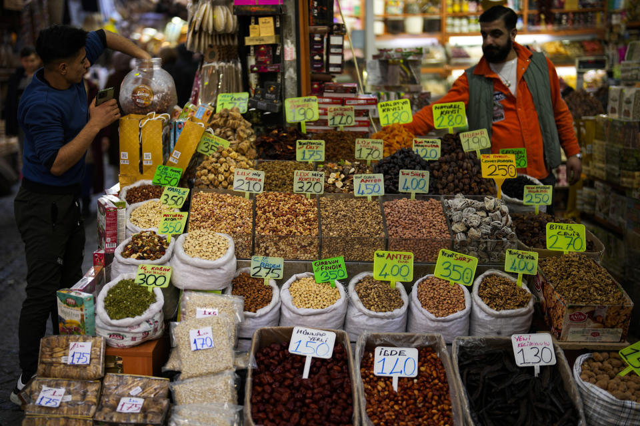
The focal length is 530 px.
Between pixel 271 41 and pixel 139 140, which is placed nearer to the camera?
pixel 139 140

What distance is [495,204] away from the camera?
2.77 m

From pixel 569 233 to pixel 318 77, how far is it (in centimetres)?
223

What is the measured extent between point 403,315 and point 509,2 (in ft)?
24.5

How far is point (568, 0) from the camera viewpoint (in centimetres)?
829

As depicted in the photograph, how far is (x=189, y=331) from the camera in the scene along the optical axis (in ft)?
7.30

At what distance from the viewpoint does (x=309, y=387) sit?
2.11 meters

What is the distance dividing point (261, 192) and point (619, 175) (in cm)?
311

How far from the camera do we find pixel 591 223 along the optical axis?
5.12 meters

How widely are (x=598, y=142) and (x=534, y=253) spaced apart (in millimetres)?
2745

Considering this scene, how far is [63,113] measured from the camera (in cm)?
266

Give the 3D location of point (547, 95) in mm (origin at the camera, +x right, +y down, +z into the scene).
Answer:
(1513, -784, 3543)

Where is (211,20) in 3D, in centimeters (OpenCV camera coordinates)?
(-75, -133, 366)

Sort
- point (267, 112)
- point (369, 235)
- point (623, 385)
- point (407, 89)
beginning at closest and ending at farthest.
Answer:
point (623, 385) → point (369, 235) → point (267, 112) → point (407, 89)

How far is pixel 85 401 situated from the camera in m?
2.11

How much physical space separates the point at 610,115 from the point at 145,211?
151 inches

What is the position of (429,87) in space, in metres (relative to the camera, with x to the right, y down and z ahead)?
(1.69, -1.93, 8.17)

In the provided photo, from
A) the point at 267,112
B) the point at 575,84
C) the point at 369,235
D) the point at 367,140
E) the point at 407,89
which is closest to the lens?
the point at 369,235

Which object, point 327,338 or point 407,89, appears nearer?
point 327,338

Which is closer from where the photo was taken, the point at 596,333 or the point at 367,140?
the point at 596,333

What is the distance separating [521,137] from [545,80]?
403 mm

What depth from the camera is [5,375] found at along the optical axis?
317cm

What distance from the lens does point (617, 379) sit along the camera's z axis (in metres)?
2.17
